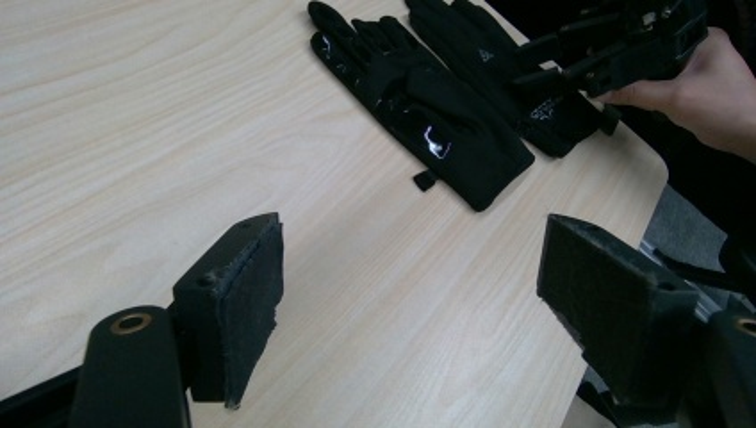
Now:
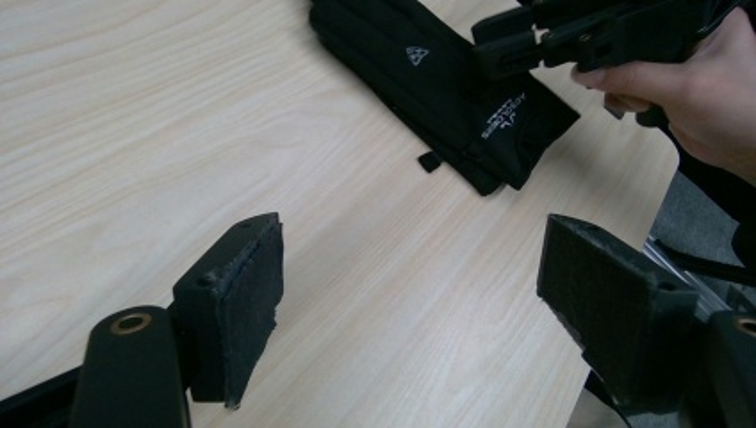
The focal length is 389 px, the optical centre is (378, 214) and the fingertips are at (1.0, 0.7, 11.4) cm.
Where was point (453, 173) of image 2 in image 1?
[447, 191]
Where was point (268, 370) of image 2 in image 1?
[269, 383]
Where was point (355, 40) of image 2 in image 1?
[353, 64]
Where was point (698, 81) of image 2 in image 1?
[682, 92]
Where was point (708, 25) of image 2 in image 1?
[682, 53]
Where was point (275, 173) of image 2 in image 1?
[276, 194]
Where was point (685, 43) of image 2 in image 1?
[667, 67]
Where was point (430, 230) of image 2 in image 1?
[425, 247]
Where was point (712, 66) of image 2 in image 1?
[695, 80]
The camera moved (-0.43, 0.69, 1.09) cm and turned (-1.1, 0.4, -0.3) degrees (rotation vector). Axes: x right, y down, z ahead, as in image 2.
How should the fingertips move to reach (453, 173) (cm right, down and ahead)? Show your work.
Same point in image 1: (447, 191)
Lens distortion: small
Corrected for the turn = (447, 191) rotated by (1.1, -0.4, 0.3) degrees = (444, 184)
Shift in y = 184 − 173 = 11 px
Pixels from centre = 184 − 214 = -30 px
Depth = (focal length × move down − pixels from centre × move ahead) / shift = (389 × 0.69 − (-30) × 1.09) / 11 = (268.41 − (-32.7)) / 11 = 301.11 / 11 = 27.4 cm
Right of the camera = (x − centre x) × depth / focal length = (453 − 378) × 27.4 / 389 = 5.3 cm
Down from the camera = (y − centre y) × depth / focal length = (173 − 214) × 27.4 / 389 = -2.9 cm
Offset = (right, down, depth) − fingertips = (5.3, -2.9, 27.4) − (1.0, 0.7, 11.4) = (4.3, -3.6, 16.0) cm
Between the fingers? no
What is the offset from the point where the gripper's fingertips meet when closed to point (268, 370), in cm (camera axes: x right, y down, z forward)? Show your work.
Same point in image 1: (269, 383)
Lens distortion: small
Corrected for the turn = (269, 383) rotated by (1.1, -0.4, 0.3) degrees = (266, 374)
Shift in y = 374 − 370 = 4 px, too small to triangulate
Depth by eye ≈ 18.8 cm
Right of the camera = (x − centre x) × depth / focal length = (268 − 378) × 18.8 / 389 = -5.3 cm
Down from the camera = (y − centre y) × depth / focal length = (370 − 214) × 18.8 / 389 = 7.5 cm
Offset = (right, down, depth) − fingertips = (-5.3, 7.5, 18.8) − (1.0, 0.7, 11.4) = (-6.3, 6.8, 7.4) cm
Between the fingers? no
